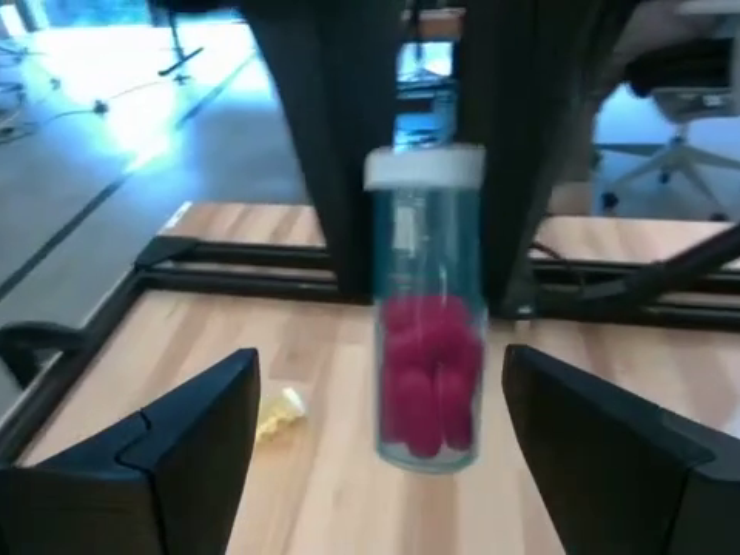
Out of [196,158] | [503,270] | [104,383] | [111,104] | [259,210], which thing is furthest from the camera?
[111,104]

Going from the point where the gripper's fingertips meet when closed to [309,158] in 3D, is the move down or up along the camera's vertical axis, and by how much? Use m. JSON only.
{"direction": "up", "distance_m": 0.044}

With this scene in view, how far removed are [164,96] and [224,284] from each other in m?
3.556

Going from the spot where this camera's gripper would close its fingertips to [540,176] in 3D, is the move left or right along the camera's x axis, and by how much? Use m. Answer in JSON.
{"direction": "right", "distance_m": 0.025}

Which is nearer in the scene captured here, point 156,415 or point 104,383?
point 156,415

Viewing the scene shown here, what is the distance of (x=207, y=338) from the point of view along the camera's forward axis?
0.499 metres

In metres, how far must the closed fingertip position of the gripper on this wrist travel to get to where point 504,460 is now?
0.318

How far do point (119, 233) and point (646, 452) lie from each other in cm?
243.2

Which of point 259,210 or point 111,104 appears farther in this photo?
point 111,104

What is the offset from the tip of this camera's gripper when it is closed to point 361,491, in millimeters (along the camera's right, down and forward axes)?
(-9, 139, 261)

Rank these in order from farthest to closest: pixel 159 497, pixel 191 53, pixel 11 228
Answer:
pixel 191 53, pixel 11 228, pixel 159 497

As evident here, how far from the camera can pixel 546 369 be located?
9.3 cm

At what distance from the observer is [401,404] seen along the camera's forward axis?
3.76 inches

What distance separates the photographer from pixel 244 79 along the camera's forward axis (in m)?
3.698

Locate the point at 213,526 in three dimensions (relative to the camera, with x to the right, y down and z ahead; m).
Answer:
(-0.025, 0.039, 0.076)

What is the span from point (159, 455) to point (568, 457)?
2.52 inches

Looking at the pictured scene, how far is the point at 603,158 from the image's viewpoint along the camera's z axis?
7.793ft

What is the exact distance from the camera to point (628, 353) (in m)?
0.465

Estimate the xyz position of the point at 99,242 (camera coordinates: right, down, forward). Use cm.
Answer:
(-120.6, -15.5, 213.6)

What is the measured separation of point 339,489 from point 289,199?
2.055 metres

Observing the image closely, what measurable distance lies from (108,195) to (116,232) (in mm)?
387

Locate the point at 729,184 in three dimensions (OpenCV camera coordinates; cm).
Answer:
(151.0, -39.3, 219.9)

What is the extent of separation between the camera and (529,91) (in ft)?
0.267

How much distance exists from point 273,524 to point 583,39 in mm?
363

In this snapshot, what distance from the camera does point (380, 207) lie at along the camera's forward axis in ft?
0.310

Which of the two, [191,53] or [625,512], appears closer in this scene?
[625,512]

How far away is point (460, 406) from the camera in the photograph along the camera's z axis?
9.4cm
